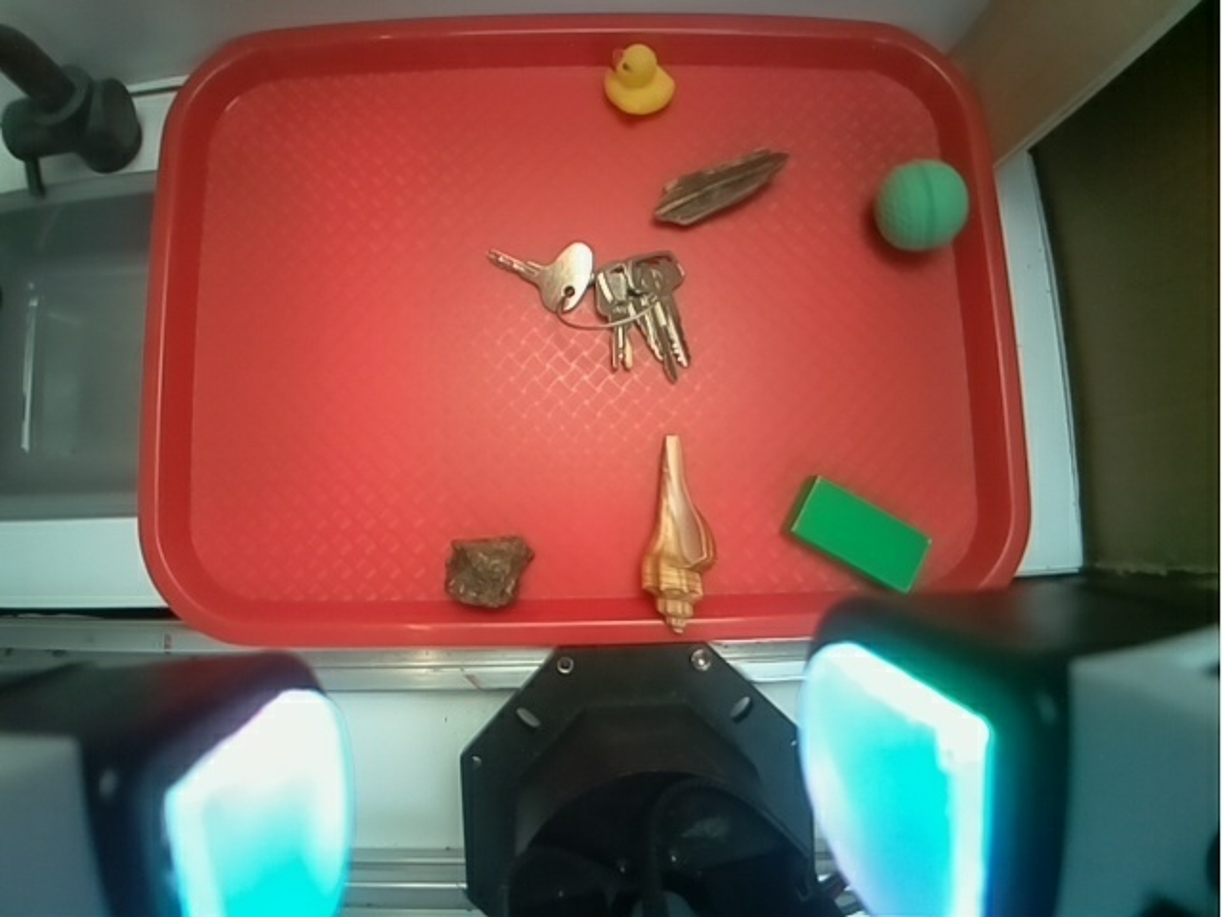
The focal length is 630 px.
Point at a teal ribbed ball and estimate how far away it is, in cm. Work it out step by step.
Location: (921, 205)
Endpoints: (875, 205), (969, 205)
Span in pixels = 969 - 875 = 94 px
Actual span ≈ 4.4 cm
Distance = focal length × actual span / span in pixels = 630 × 4.4 / 94 = 29.5 cm
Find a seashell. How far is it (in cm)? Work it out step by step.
Location: (673, 533)
Endpoints: (654, 530), (712, 541)
Span in pixels = √((712 - 654)² + (541 - 530)²) = 59 px
Actual span ≈ 2.6 cm
Distance = focal length × actual span / span in pixels = 630 × 2.6 / 59 = 27.8 cm
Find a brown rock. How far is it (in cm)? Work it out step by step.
Location: (491, 570)
Endpoints: (447, 572), (524, 572)
Span in pixels = 524 - 447 = 77 px
Actual span ≈ 3.3 cm
Distance = focal length × actual span / span in pixels = 630 × 3.3 / 77 = 27.0 cm
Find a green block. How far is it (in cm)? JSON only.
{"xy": [860, 530], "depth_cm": 28.1}
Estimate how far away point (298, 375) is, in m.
0.297
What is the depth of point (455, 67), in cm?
30.9
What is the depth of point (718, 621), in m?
0.277
